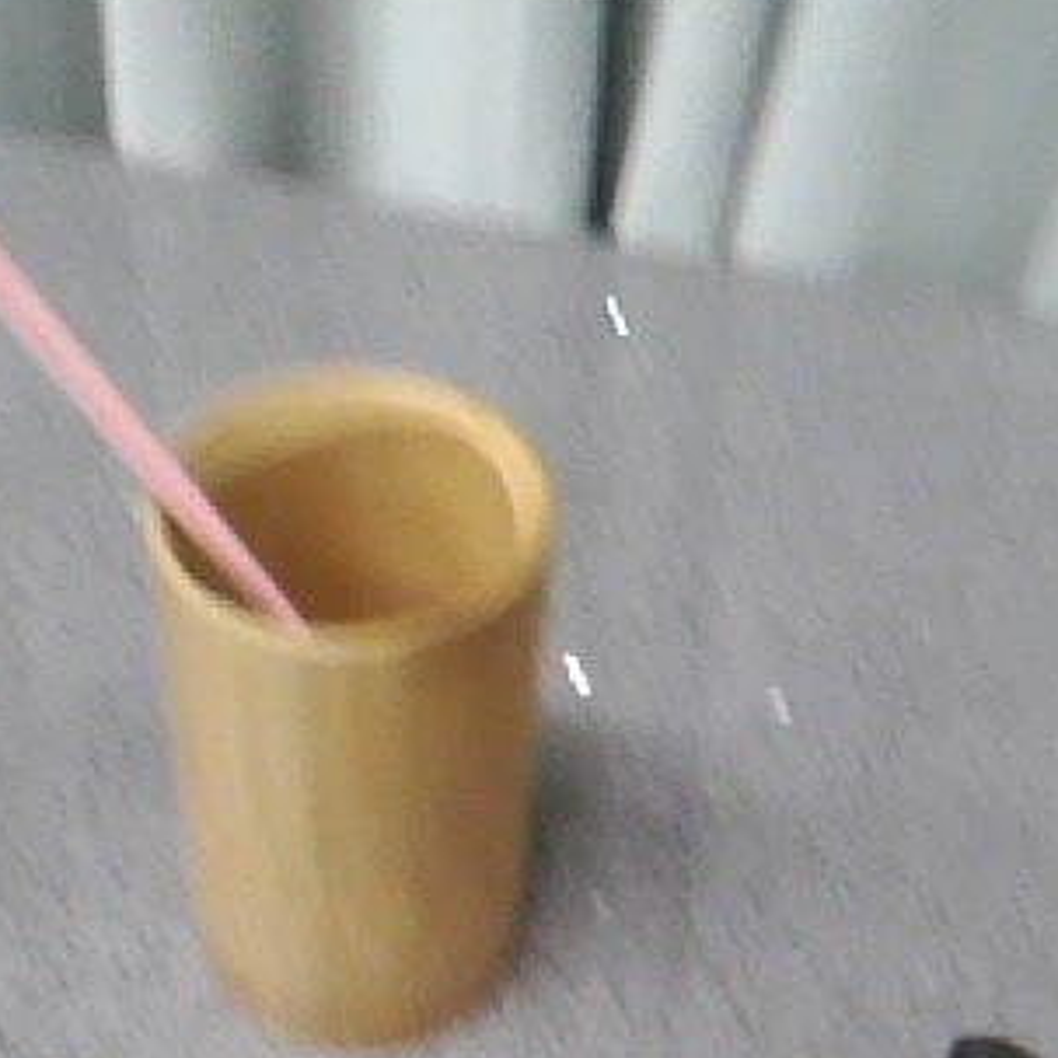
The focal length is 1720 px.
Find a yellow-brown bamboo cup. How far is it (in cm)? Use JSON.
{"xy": [354, 755], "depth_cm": 32.6}
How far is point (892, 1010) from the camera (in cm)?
41.6
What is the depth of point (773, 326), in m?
0.617
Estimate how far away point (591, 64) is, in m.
0.621
